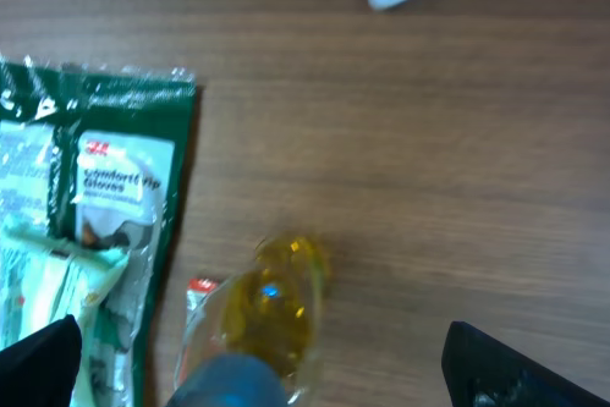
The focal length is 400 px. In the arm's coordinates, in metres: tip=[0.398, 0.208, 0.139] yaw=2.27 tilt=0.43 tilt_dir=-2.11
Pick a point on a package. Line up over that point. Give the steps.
Package: at (92, 124)
Where the gripper would land: (298, 247)
Error right in the picture ≈ -0.130 m
Error up in the picture ≈ 0.075 m
Picture right, in the arm's axes = (cos(yaw), sin(yaw)) = (cos(2.27), sin(2.27)) = (-0.644, 0.765)
Picture up, in the arm's axes = (-sin(yaw), cos(yaw)) = (-0.765, -0.644)
Move = error right × picture right + error up × picture up = -0.130 × (-0.644, 0.765) + 0.075 × (-0.765, -0.644) = (0.026, -0.148) m
Goal = tip + move = (0.398, 0.208) + (0.026, -0.148) = (0.424, 0.060) m
Length of the move = √(0.026² + (-0.148)²) = 0.150 m
Lined up before moving (within 0.02 m)? 0.150 ≥ 0.02, so no
